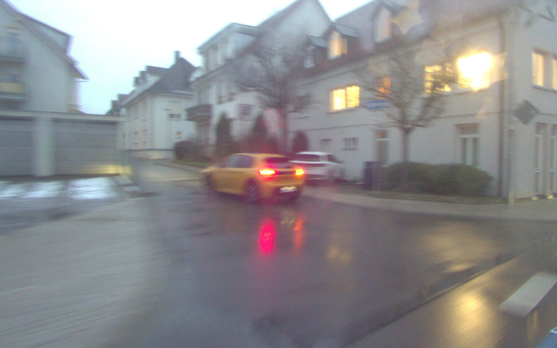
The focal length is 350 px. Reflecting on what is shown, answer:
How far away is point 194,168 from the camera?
22.8m

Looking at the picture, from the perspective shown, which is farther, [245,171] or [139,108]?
[139,108]

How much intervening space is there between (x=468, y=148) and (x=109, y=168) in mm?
15165

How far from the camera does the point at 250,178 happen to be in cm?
1023

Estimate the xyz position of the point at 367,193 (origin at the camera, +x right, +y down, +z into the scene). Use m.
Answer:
(3.10, 0.65, 12.12)

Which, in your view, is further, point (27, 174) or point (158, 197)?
point (27, 174)

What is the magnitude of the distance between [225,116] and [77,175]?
33.7 ft

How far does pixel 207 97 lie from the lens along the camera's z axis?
29334mm

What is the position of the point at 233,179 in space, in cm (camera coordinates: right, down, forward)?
(-139, 15, 1084)

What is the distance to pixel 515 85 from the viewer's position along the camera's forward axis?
38.7ft

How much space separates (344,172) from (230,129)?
7.57 metres

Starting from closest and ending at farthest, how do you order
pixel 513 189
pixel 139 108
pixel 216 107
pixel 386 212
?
pixel 386 212
pixel 513 189
pixel 216 107
pixel 139 108

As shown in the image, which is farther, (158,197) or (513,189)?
(513,189)

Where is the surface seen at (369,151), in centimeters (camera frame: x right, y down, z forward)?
(474, -115, 1807)

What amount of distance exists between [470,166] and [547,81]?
4.75 meters

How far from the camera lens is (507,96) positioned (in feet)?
39.6

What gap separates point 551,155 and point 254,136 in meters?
12.9

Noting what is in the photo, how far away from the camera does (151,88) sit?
1475 inches

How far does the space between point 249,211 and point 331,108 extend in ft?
44.0

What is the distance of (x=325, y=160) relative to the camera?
15.1m

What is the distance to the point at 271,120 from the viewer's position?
24.6m

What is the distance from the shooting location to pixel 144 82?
4354cm

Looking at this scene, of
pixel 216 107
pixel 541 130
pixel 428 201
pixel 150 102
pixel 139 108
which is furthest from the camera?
pixel 139 108
